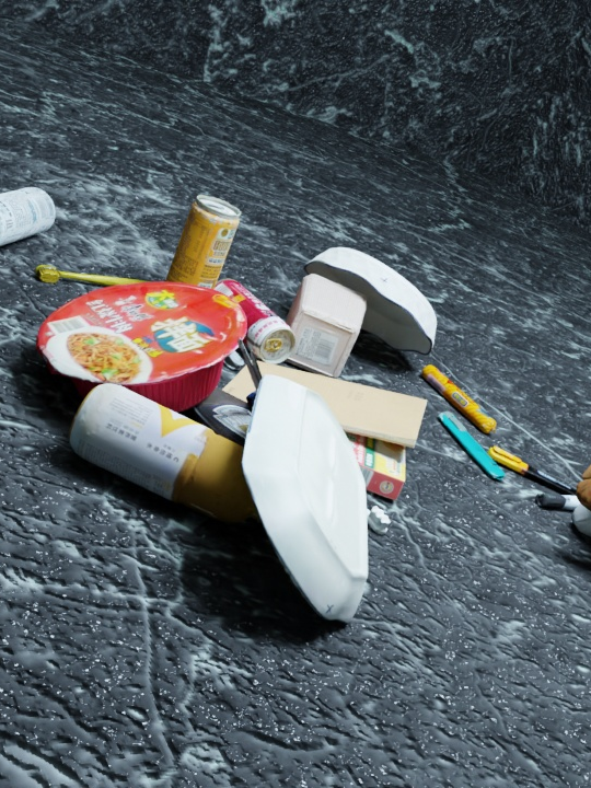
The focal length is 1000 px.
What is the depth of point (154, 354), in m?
0.908
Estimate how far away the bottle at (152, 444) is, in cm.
83.2
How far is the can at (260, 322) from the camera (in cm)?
121.5
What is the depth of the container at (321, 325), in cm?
125.2
